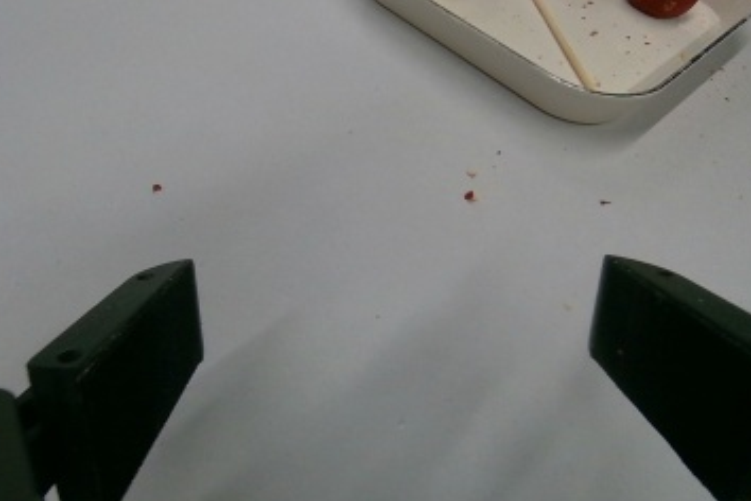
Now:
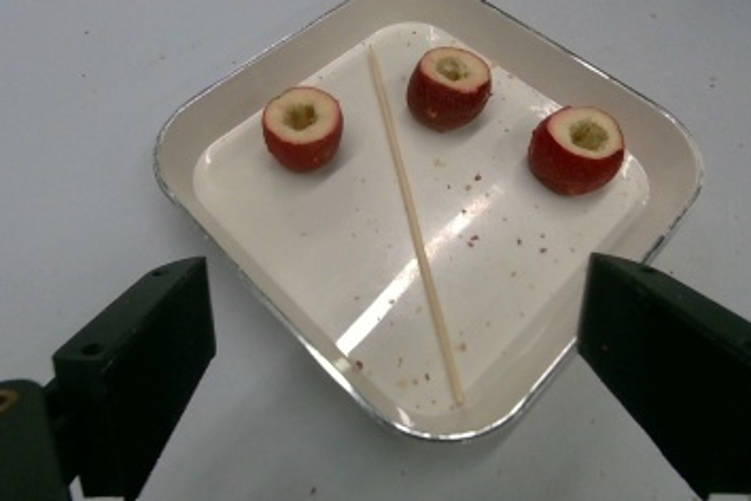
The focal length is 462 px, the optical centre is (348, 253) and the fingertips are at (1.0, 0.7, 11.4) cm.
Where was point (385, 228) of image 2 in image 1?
[526, 20]
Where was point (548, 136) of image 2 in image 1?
out of view
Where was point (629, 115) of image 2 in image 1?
out of view
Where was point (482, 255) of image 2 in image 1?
[602, 41]
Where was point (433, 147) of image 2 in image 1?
out of view
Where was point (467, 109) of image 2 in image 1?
out of view
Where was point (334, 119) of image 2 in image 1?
out of view
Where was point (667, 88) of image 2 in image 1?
out of view
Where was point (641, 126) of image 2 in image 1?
out of view
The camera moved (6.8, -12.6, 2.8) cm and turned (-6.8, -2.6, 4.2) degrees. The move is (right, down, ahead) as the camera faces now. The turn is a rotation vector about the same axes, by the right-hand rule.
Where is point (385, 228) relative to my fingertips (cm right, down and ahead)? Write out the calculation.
Match in image 1: (526, 20)
Lens distortion: small
Without the rotation = (526, 20) rotated by (6.8, 2.6, -4.2) degrees = (543, -74)
Parallax in y = -74 - 228 = -302 px
Pixels from centre = -74 - 253 = -327 px
Depth = (focal length * move down - pixels from centre * move ahead) / parallax = (462 * (-12.6) - (-327) * 2.8) / (-302) = (-5821.2 - (-915.6)) / (-302) = -4905.6 / (-302) = 16.2 cm
Right of the camera = (x - centre x) * depth / focal length = (385 - 348) * 16.2 / 462 = 1.3 cm
Down from the camera = (y - centre y) * depth / focal length = (228 - 253) * 16.2 / 462 = -0.9 cm
From the fingertips = (right, down, depth) - fingertips = (1.3, -0.9, 16.2) - (1.0, 0.7, 11.4) = (0.3, -1.6, 4.8) cm
Between the fingers? no
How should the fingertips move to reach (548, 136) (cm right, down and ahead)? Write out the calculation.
Match in image 1: out of view, so can't triangulate
Estimated depth: about 15.6 cm
Right of the camera = (x - centre x) * depth / focal length = (548 - 348) * 15.6 / 462 = 6.8 cm
Down from the camera = (y - centre y) * depth / focal length = (136 - 253) * 15.6 / 462 = -4.0 cm
From the fingertips = (right, down, depth) - fingertips = (6.8, -4.0, 15.6) - (1.0, 0.7, 11.4) = (5.8, -4.7, 4.2) cm
Between the fingers? no
